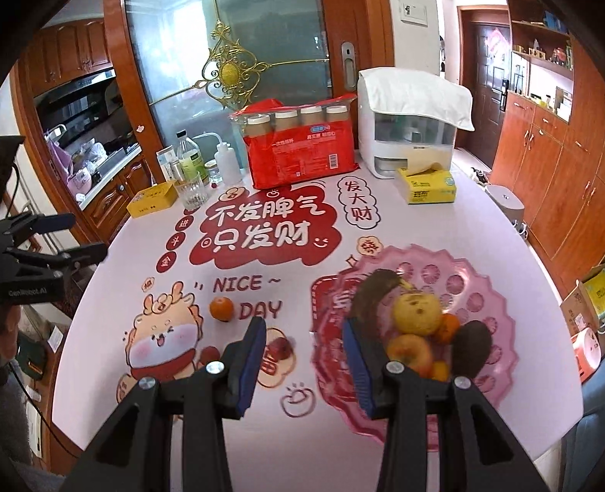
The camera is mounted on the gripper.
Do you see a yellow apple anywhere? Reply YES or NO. YES
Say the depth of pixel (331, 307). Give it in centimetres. 27.6
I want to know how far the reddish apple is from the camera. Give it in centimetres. 22.4
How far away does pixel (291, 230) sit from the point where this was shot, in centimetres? 48.3
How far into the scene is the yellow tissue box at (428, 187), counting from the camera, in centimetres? 46.7
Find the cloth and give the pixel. (415, 93)
